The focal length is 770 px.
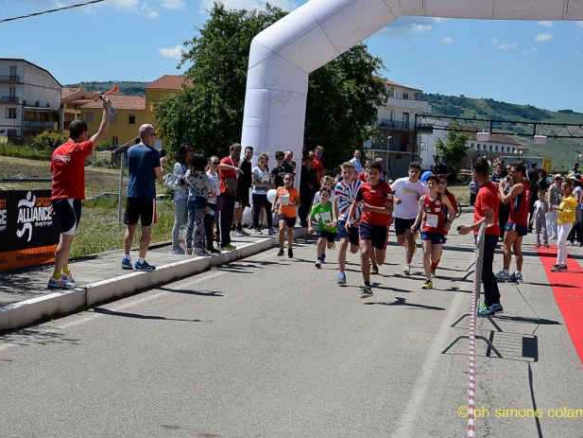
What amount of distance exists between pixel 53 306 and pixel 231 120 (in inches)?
999

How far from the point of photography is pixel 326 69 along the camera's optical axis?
106ft

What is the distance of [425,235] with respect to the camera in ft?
38.8

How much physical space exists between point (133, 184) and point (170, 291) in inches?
63.0

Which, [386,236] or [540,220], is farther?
[540,220]

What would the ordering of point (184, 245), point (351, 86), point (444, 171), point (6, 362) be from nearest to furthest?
1. point (6, 362)
2. point (184, 245)
3. point (444, 171)
4. point (351, 86)

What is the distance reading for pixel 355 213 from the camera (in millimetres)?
11903

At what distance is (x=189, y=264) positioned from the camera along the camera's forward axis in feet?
40.7

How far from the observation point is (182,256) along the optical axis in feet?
42.9

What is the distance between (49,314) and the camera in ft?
27.8

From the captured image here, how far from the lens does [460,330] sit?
8.74m

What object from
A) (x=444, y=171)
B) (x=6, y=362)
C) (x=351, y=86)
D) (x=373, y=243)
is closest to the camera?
(x=6, y=362)

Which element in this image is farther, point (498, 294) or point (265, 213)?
point (265, 213)

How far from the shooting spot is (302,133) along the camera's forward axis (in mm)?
19546

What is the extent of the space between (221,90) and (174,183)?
2184 centimetres

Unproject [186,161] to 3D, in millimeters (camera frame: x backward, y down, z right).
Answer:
(-13045, -972, -1768)

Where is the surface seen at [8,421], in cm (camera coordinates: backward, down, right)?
(-505, 132, -184)

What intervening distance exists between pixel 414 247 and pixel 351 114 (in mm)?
25885

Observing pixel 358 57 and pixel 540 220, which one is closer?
pixel 540 220

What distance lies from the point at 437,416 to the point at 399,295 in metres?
5.76

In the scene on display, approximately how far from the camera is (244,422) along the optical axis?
17.2 feet

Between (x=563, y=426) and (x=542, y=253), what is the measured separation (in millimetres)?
14152

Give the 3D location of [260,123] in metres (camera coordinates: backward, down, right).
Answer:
(-18.64, -2.30, -0.75)
